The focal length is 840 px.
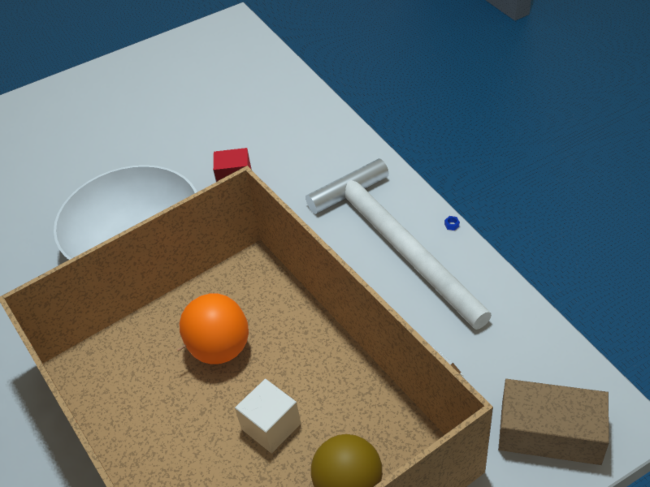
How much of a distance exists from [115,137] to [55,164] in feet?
0.30

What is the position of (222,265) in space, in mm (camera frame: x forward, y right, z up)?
(1006, -124, -26)

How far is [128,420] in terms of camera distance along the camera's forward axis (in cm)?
87.1

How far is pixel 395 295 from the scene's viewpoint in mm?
957

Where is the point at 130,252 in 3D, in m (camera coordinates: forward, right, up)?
(0.910, -0.212, -0.009)

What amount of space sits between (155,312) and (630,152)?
6.076 feet

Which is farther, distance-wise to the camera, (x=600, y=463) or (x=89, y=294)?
(x=89, y=294)

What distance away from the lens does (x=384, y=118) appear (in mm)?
2623

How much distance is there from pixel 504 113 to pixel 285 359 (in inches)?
73.50

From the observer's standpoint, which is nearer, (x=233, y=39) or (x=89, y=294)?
(x=89, y=294)

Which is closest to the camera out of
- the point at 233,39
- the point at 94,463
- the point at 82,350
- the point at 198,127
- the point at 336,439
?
the point at 94,463

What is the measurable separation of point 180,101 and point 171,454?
1.906ft

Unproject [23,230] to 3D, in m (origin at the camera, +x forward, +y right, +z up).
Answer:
(1.080, -0.389, 0.017)

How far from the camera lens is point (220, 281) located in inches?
38.94

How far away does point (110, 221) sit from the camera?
41.98 inches

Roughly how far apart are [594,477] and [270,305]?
1.275 feet

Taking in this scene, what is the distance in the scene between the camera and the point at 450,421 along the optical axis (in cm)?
79.9

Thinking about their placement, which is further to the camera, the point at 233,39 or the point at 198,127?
the point at 233,39

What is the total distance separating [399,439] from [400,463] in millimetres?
25

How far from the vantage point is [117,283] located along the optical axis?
3.040 ft

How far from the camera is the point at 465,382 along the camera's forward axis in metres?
0.73

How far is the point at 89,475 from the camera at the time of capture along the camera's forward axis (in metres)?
0.84

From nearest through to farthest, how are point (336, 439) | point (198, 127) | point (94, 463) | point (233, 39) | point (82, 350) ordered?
point (94, 463) → point (336, 439) → point (82, 350) → point (198, 127) → point (233, 39)
